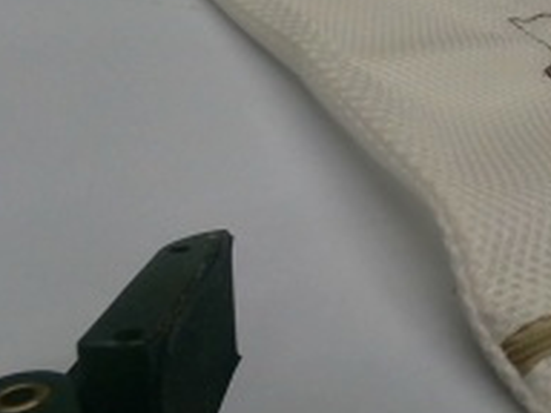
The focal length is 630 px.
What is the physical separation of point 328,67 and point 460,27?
90mm

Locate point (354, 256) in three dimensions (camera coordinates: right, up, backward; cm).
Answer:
(2.4, -1.5, -18.3)

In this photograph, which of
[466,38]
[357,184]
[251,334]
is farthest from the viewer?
[466,38]

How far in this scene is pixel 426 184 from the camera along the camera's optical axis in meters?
0.205

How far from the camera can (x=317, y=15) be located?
274mm

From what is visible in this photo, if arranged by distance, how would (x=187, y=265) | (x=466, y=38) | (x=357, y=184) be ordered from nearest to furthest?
(x=187, y=265), (x=357, y=184), (x=466, y=38)

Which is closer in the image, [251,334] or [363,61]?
[251,334]

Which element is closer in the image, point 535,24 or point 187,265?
point 187,265

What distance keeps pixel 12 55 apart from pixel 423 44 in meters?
0.161

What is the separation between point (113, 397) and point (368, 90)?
18.5 cm

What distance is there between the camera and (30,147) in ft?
0.653

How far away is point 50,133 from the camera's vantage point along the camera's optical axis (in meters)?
0.204

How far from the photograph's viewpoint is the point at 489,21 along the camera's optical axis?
29.9 centimetres

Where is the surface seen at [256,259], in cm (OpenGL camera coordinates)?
(-0.5, -1.5, -17.8)

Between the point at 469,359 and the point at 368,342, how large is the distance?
0.093 ft

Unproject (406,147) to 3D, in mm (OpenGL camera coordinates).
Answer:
(46, 20, -215)

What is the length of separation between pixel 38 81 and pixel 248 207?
87 mm

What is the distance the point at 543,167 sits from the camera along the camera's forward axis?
223mm

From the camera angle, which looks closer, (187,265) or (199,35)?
(187,265)

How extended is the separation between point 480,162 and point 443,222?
39 millimetres

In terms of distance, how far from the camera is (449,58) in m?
0.266

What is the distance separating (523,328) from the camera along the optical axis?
0.166 meters

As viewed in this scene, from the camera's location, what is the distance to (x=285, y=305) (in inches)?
6.61
